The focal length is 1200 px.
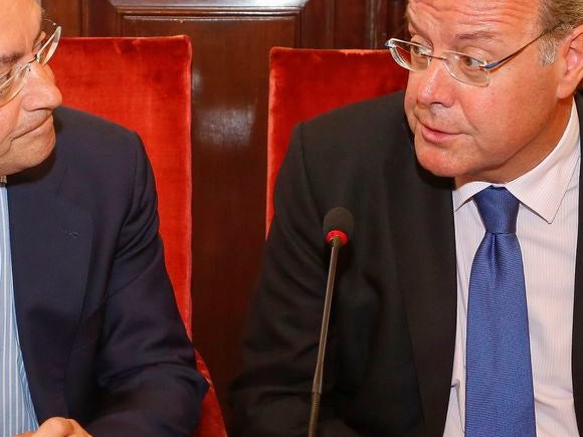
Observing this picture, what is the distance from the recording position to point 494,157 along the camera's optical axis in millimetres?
1673

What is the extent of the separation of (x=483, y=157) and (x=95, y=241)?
55cm

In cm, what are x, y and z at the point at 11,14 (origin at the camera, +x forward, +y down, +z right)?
(154, -26, -36)

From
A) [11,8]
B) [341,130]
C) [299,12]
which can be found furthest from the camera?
[299,12]

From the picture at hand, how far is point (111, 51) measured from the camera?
6.94ft

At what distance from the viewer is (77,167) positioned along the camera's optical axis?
173cm

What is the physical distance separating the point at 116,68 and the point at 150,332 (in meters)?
0.60

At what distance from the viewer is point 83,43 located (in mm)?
2105

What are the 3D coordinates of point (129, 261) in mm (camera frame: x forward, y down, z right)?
(1744, 63, -237)

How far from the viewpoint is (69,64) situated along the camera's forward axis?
210cm

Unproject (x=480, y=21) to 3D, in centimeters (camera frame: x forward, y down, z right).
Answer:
(163, -26, 25)

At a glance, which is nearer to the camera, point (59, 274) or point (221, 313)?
point (59, 274)

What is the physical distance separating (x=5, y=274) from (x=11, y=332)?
0.08 m

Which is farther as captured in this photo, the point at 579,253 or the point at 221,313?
the point at 221,313

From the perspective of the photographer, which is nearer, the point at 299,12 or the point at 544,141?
the point at 544,141

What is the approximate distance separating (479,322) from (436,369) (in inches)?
3.5

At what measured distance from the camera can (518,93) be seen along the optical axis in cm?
165

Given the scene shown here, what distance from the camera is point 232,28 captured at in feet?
8.13

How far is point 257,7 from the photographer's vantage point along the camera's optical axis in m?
2.48

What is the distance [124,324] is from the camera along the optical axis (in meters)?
1.72

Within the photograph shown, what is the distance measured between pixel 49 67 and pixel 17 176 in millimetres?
440

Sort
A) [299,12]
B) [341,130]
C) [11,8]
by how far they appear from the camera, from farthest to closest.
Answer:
[299,12] > [341,130] > [11,8]

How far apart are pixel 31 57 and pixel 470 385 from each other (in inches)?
29.4
